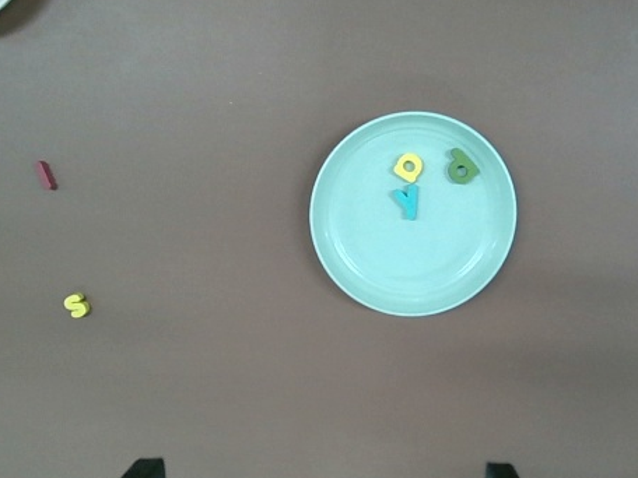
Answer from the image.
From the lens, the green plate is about 55.5 centimetres away.
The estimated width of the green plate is 20.0 centimetres.
